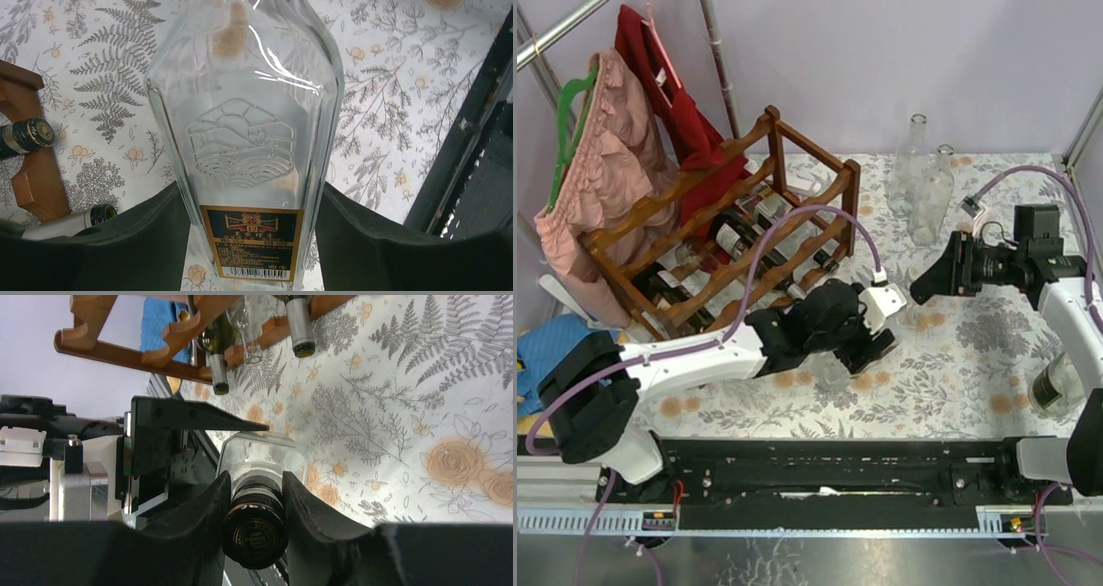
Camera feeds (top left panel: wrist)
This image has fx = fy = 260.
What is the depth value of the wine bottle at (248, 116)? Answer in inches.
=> Its depth is about 3.0 inches.
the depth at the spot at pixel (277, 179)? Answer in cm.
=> The camera is 9.2 centimeters from the spot at pixel (277, 179).
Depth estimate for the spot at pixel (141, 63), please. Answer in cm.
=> 27.0 centimeters.
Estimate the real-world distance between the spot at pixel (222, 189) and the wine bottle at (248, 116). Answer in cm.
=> Looks like 3.3 centimeters.
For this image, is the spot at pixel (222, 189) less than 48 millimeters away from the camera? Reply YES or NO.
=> NO.
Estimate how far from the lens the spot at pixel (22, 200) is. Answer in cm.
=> 22.5 centimeters or so.
